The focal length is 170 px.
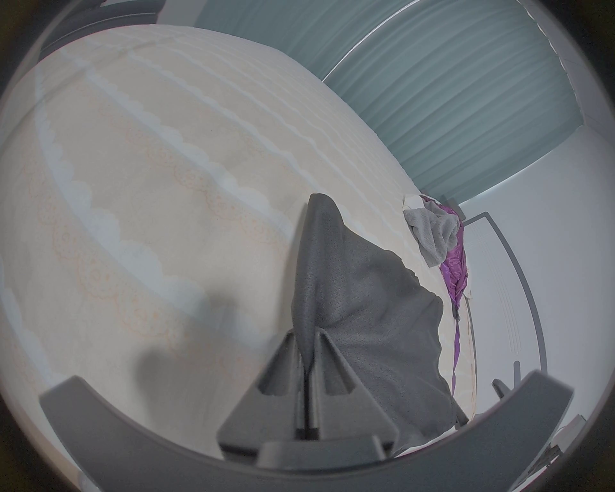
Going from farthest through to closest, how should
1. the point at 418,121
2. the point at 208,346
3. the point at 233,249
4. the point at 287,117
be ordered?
the point at 418,121 > the point at 287,117 > the point at 233,249 > the point at 208,346

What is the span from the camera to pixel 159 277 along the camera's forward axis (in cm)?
6.3

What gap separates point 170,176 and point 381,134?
160.4cm

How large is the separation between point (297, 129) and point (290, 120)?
0.019 metres

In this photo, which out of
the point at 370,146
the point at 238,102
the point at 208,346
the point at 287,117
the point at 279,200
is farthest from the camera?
the point at 370,146

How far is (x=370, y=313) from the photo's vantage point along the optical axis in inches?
5.42

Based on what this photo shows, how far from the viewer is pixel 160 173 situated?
0.078m

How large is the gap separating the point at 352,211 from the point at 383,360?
0.541 ft

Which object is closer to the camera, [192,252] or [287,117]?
[192,252]

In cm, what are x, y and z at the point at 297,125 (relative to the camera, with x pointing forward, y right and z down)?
(21.2, -1.3, -17.8)

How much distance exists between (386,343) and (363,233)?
0.123 meters

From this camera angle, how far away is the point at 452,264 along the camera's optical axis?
0.465 meters

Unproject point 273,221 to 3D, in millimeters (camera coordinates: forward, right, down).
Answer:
(120, -24, -18)

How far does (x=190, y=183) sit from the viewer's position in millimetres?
90

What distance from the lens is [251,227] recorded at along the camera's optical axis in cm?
10.7

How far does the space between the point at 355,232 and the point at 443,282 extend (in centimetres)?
51.3

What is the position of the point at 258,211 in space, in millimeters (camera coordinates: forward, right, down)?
(115, -35, -24)

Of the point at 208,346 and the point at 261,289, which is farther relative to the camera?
the point at 261,289

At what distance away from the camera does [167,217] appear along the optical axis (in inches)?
2.95

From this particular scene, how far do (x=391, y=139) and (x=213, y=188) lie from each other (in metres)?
1.604

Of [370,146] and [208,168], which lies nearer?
[208,168]

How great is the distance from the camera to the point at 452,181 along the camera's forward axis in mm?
1212

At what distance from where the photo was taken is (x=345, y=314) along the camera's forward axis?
4.72 inches
